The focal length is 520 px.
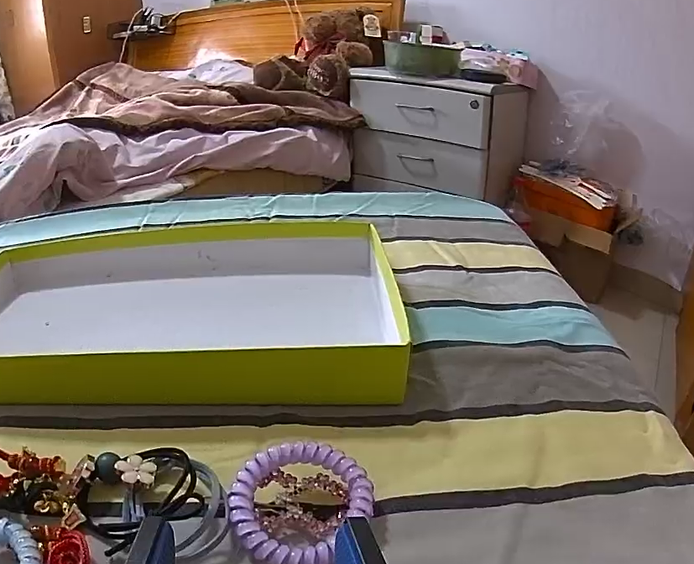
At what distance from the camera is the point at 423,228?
0.442m

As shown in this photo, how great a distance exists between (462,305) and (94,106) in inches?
77.61

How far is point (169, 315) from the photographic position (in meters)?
0.303

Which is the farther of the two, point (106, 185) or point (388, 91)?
point (388, 91)

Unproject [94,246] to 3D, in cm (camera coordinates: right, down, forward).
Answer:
(-18.1, -3.3, 34.7)

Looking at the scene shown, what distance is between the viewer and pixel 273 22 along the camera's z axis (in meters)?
1.867

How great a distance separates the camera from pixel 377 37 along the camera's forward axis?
1.530m

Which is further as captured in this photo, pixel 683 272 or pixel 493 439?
pixel 683 272

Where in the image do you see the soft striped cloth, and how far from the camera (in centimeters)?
(506, 445), 21.9 centimeters

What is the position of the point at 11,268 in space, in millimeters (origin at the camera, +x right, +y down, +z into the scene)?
(-254, -23, 340)

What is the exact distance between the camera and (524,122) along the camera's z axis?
58.92 inches

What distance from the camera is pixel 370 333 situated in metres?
0.294

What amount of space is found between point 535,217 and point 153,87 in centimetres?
141.1

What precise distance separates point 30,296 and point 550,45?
1.624 meters

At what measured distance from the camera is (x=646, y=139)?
53.96 inches

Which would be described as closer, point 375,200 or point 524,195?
point 375,200

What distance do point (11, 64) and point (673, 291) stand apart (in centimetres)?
314.1

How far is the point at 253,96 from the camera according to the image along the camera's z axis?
1430mm
